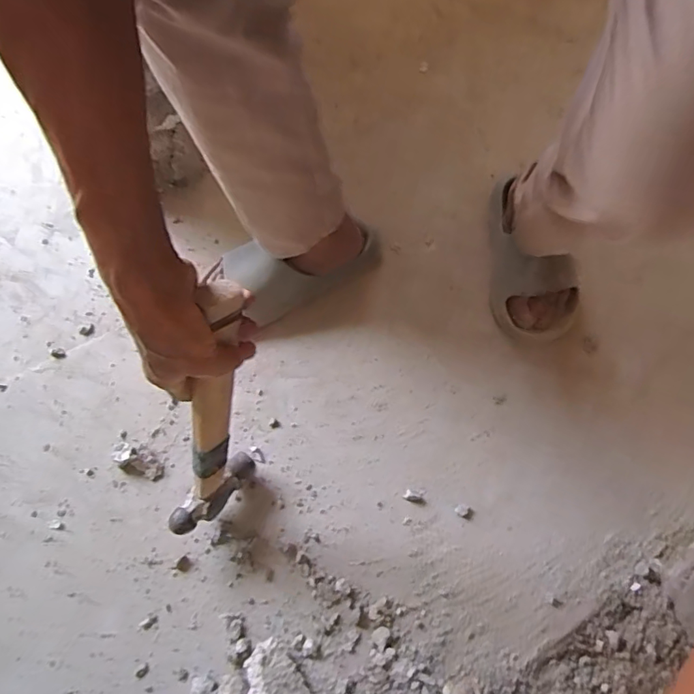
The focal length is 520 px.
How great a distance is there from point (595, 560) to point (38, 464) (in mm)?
651

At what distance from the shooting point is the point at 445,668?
52.7cm

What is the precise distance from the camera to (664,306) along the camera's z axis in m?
0.712

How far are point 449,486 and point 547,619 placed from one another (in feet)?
0.547

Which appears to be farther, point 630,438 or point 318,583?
point 630,438

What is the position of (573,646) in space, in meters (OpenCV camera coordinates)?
(0.237, 0.313, 0.545)

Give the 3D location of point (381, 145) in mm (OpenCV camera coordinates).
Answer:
(57, -336, 868)

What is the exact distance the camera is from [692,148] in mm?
313

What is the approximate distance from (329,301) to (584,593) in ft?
1.527

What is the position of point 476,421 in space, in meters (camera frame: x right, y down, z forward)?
(0.163, 0.094, 0.656)

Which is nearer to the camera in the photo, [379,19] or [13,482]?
[13,482]

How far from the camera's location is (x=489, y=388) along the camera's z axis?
679mm

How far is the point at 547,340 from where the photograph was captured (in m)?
0.710

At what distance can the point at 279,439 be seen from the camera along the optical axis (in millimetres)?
641

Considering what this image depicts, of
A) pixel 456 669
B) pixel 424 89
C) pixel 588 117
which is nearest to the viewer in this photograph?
pixel 588 117

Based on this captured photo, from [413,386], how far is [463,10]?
827 mm

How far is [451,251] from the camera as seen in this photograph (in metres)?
0.784

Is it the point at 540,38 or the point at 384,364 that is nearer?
the point at 384,364

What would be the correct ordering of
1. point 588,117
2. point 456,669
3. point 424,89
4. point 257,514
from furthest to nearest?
point 424,89
point 257,514
point 456,669
point 588,117

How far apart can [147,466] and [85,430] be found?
3.72 inches

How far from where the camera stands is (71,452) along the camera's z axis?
62.1 centimetres

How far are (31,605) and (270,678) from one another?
265mm

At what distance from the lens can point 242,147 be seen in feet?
1.590
